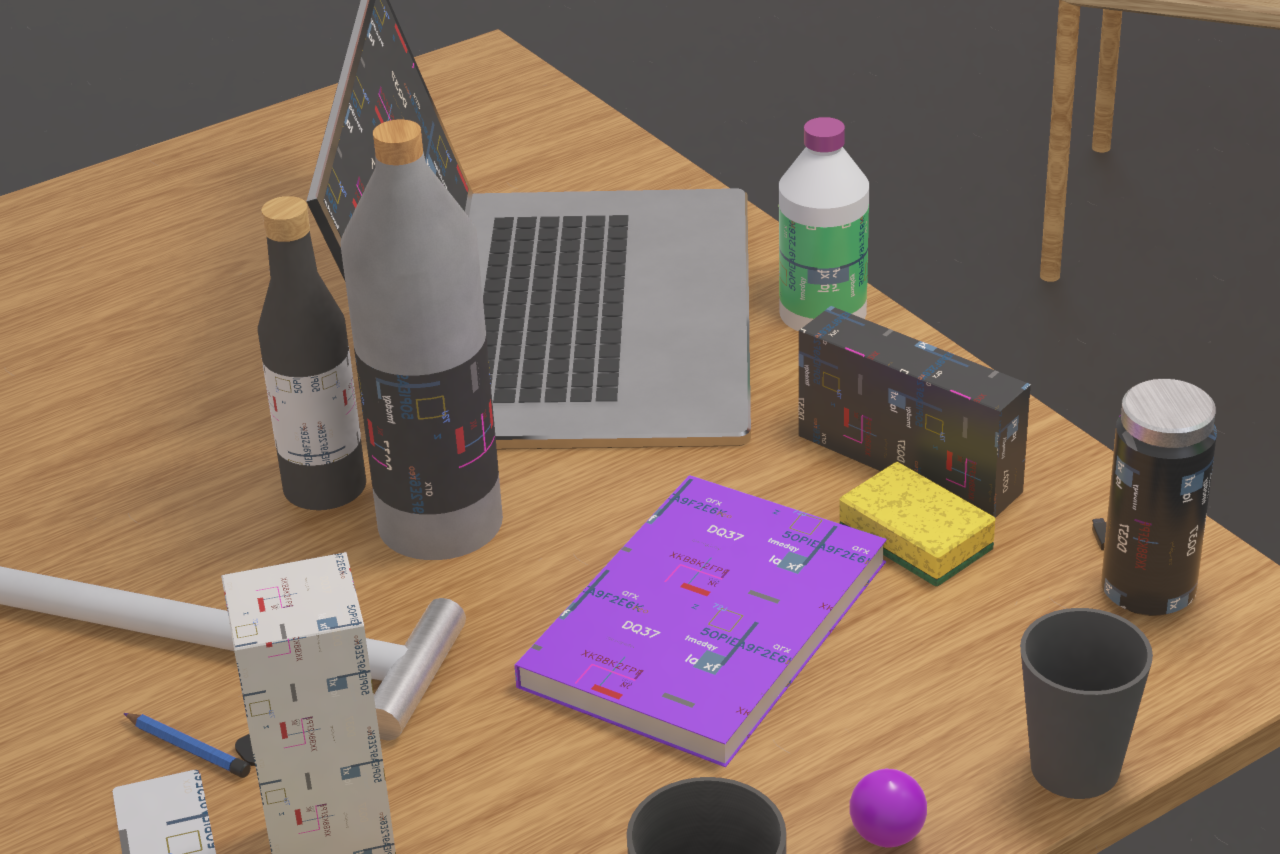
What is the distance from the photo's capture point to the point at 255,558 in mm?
1670

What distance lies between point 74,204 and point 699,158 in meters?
1.777

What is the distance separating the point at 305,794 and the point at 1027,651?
1.415 feet

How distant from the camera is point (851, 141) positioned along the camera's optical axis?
12.336ft

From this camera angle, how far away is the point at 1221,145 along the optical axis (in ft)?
12.160

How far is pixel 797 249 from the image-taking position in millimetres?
1827

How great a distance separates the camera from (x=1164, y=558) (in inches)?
61.00

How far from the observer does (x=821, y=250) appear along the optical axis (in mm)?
1819

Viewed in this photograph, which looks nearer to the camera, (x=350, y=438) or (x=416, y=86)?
(x=350, y=438)

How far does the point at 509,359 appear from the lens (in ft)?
6.016

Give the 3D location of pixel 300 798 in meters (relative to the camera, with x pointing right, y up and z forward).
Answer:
(-0.192, -0.210, 1.365)

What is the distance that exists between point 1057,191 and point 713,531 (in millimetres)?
1811

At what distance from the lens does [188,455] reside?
5.809 feet

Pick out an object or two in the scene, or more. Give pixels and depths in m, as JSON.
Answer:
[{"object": "box", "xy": [310, 707], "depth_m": 1.329}, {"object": "bottle", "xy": [421, 356], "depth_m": 1.562}]

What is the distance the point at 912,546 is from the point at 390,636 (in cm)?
35.3

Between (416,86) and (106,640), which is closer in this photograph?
(106,640)

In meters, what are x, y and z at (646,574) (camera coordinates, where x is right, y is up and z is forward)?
(0.004, -0.098, 1.608)
